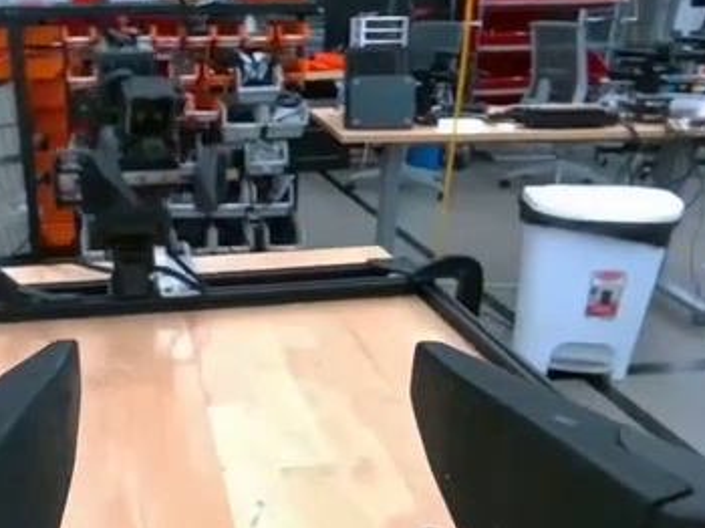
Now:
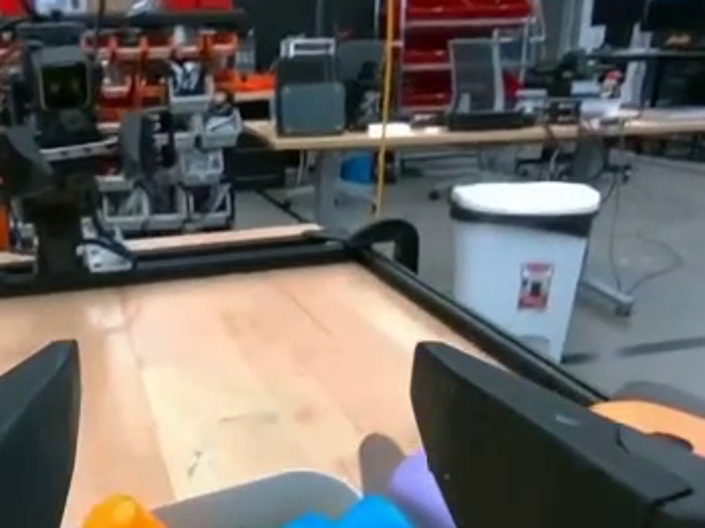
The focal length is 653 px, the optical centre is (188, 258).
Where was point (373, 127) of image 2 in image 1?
[444, 122]
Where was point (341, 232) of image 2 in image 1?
[404, 263]
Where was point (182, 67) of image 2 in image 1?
[251, 57]
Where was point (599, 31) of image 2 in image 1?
[699, 11]
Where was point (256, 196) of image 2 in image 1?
[318, 177]
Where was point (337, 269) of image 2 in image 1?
[399, 303]
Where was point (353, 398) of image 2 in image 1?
[408, 453]
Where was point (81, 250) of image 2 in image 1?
[153, 276]
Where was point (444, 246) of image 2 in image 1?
[511, 241]
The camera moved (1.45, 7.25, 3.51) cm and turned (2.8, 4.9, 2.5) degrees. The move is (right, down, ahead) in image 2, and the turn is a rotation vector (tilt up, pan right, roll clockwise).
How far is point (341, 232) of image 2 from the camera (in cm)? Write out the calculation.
In image 1: (404, 263)
Lens distortion: small
Corrected for the turn = (404, 263) rotated by (-2.8, -4.9, -2.5) degrees = (345, 286)
Parallax in y = 286 - 232 = 54 px
Pixels from centre = 286 - 258 = 28 px
Depth = (focal length * move down - pixels from centre * move ahead) / parallax = (653 * 7.25 - 28 * 3.51) / 54 = (4734.25 - 98.28) / 54 = 4635.97 / 54 = 85.9 cm
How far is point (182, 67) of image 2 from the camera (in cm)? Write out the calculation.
In image 1: (251, 57)
Lens distortion: small
Corrected for the turn = (251, 57) rotated by (-2.8, -4.9, -2.5) degrees = (187, 91)
Parallax in y = 91 - 67 = 24 px
Pixels from centre = 91 - 258 = -167 px
Depth = (focal length * move down - pixels from centre * move ahead) / parallax = (653 * 7.25 - (-167) * 3.51) / 24 = (4734.25 - (-586.17)) / 24 = 5320.42 / 24 = 221.7 cm
